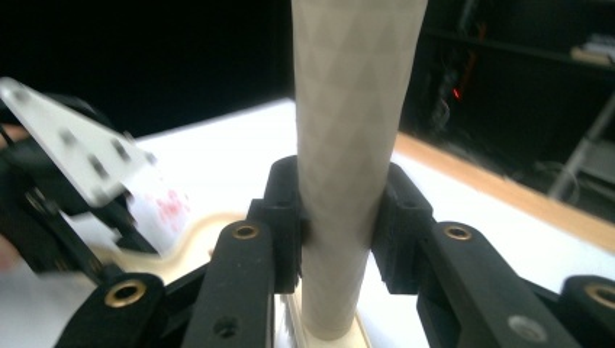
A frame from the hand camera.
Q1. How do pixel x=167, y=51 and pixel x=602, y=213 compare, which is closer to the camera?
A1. pixel x=167, y=51

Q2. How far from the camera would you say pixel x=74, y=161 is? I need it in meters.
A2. 0.19 meters

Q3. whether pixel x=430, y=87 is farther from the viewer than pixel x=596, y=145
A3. yes

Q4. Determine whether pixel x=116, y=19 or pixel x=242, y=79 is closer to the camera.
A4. pixel x=116, y=19

